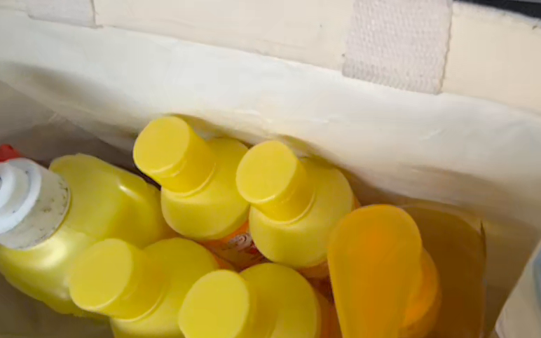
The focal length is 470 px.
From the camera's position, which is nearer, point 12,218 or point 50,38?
point 12,218

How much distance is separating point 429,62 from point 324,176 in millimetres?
79

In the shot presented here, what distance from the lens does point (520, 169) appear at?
0.167 m

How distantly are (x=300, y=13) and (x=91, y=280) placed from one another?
0.132 metres

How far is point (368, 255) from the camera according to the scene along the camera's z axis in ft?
0.491

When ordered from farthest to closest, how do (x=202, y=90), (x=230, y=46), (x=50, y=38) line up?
(x=50, y=38)
(x=202, y=90)
(x=230, y=46)

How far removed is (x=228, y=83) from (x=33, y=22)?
0.100 metres

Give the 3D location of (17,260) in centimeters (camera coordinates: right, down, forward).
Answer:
(-11.1, 3.9, 26.6)

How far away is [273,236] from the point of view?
23.4 cm

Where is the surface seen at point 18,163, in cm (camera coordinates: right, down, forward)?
(-10.8, -0.3, 25.7)

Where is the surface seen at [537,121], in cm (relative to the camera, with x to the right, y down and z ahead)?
(9.4, -1.6, 14.9)

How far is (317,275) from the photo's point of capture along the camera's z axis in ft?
0.785

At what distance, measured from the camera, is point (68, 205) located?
0.867 feet

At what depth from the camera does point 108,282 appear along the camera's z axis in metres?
0.218

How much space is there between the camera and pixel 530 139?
6.09 inches

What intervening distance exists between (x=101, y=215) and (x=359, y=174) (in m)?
0.128

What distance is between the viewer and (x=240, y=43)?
0.214m

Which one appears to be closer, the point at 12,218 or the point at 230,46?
the point at 230,46

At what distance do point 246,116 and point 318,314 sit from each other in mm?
94

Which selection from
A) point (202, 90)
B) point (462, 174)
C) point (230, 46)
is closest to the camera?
point (462, 174)

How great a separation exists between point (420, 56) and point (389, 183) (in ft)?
0.239

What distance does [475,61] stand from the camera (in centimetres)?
15.7

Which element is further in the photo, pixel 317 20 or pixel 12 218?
pixel 12 218
